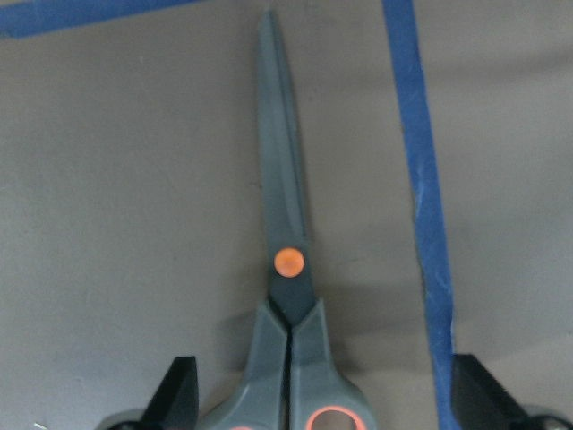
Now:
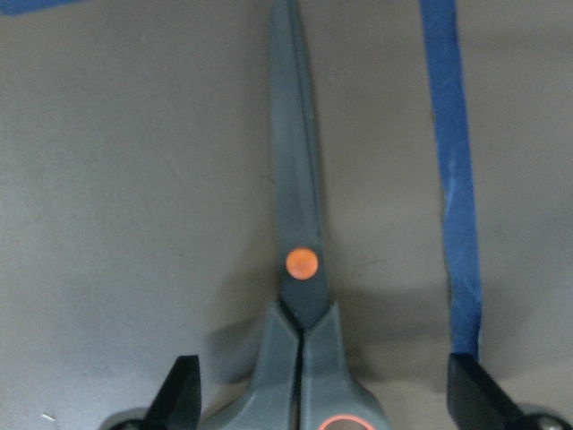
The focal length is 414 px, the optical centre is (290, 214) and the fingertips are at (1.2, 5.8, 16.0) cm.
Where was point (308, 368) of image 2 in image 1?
[297, 361]
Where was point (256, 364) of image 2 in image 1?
[248, 359]
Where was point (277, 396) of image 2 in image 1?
[269, 390]
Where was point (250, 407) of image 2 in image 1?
[243, 401]
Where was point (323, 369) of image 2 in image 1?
[311, 362]
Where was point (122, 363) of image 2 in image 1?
[116, 366]
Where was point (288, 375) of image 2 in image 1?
[278, 369]
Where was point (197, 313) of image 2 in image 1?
[190, 314]
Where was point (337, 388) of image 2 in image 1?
[324, 380]
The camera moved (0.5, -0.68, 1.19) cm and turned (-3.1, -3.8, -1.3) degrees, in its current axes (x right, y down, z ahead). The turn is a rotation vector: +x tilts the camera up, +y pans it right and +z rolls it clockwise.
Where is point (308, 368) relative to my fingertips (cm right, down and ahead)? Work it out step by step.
Same point in image 1: (297, 361)
Lens distortion: small
Without the rotation = (297, 361) rotated by (3.1, 3.8, 1.3) degrees = (321, 337)
Shift in y = 337 − 368 = -31 px
Pixels from centre = 337 − 214 = 123 px
Depth = (focal length × move down − pixels from centre × move ahead) / shift = (414 × (-0.68) − 123 × 1.19) / (-31) = (-281.52 − 146.37) / (-31) = -427.89 / (-31) = 13.8 cm
Right of the camera = (x − centre x) × depth / focal length = (308 − 290) × 13.8 / 414 = 0.6 cm
Down from the camera = (y − centre y) × depth / focal length = (368 − 214) × 13.8 / 414 = 5.1 cm
From the fingertips = (right, down, depth) − fingertips = (0.6, 5.1, 13.8) − (1.2, 5.8, 16.0) = (-0.6, -0.7, -2.2) cm
Between the fingers? yes
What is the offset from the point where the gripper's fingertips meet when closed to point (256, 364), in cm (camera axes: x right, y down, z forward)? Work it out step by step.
Same point in image 1: (248, 359)
Lens distortion: small
Without the rotation = (248, 359) rotated by (3.1, 3.8, 1.3) degrees = (273, 333)
Shift in y = 333 − 364 = -31 px
Pixels from centre = 333 − 214 = 119 px
Depth = (focal length × move down − pixels from centre × move ahead) / shift = (414 × (-0.68) − 119 × 1.19) / (-31) = (-281.52 − 141.61) / (-31) = -423.13 / (-31) = 13.6 cm
Right of the camera = (x − centre x) × depth / focal length = (256 − 290) × 13.6 / 414 = -1.1 cm
Down from the camera = (y − centre y) × depth / focal length = (364 − 214) × 13.6 / 414 = 4.9 cm
From the fingertips = (right, down, depth) − fingertips = (-1.1, 4.9, 13.6) − (1.2, 5.8, 16.0) = (-2.3, -0.9, -2.4) cm
Between the fingers? maybe
